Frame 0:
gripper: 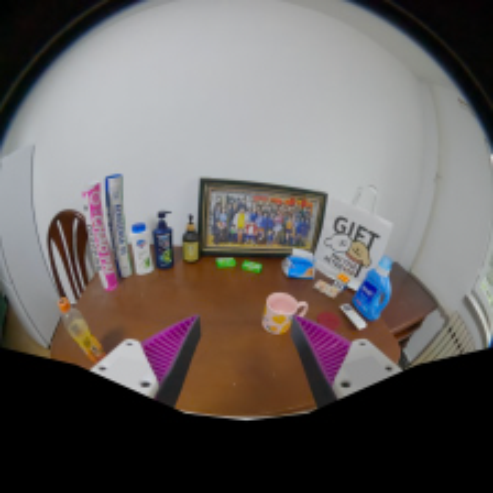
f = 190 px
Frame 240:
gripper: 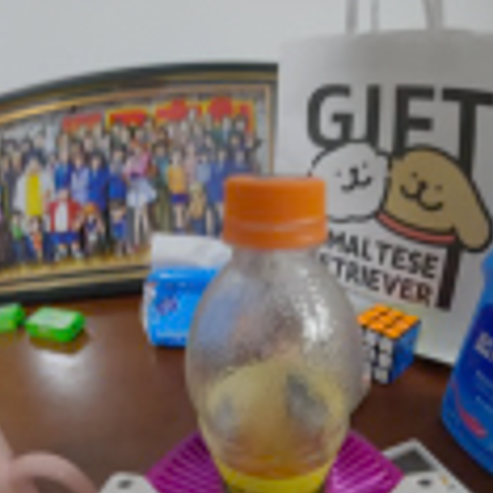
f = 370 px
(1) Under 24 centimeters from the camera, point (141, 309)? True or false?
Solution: false
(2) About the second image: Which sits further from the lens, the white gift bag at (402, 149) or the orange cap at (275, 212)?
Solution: the white gift bag
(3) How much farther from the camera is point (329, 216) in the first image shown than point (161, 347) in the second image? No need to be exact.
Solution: 40 centimeters
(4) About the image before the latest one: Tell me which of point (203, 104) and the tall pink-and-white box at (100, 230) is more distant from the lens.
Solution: point (203, 104)
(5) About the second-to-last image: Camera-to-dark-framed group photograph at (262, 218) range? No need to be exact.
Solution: about 89 centimeters
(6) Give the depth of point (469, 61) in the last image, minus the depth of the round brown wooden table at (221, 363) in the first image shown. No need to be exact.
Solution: -17 centimeters
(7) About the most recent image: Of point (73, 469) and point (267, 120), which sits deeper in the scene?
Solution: point (267, 120)
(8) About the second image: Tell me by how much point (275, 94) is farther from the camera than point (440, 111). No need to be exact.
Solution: about 27 centimeters
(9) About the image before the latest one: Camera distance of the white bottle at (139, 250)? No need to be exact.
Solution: about 64 centimeters
